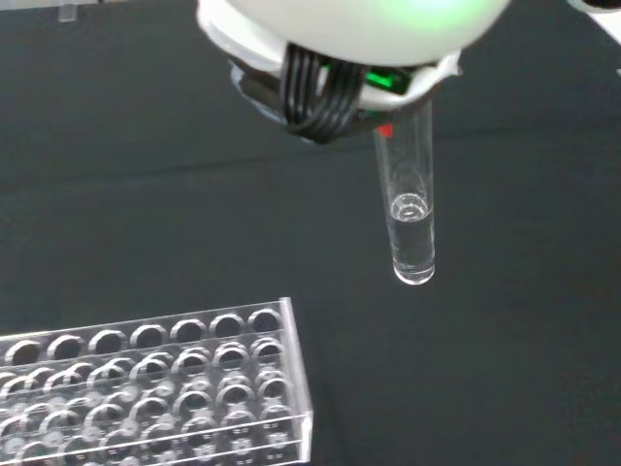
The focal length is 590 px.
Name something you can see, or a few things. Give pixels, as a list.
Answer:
- test tube (410, 208)

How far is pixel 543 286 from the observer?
19.40 inches

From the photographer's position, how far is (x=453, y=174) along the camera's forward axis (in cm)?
58.0

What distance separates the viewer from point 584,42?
758 millimetres

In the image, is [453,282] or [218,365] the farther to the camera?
[453,282]

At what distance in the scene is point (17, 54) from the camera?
67.9 centimetres

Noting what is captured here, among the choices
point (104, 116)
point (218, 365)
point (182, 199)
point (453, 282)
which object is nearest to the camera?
point (218, 365)

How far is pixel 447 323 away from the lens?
0.464 m

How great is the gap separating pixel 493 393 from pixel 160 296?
261 mm

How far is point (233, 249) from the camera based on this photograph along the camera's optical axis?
0.505m

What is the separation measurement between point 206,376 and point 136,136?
0.283 meters

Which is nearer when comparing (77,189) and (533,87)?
(77,189)

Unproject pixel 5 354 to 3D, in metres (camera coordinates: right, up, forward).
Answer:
(-0.216, -0.085, 0.419)

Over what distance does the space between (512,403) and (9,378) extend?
0.350 metres

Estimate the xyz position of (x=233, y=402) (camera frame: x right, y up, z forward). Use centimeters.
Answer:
(-5.5, -11.6, 40.9)

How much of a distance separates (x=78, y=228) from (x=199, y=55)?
284 mm

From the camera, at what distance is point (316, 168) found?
0.577 m

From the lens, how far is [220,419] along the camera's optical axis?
40.0 centimetres
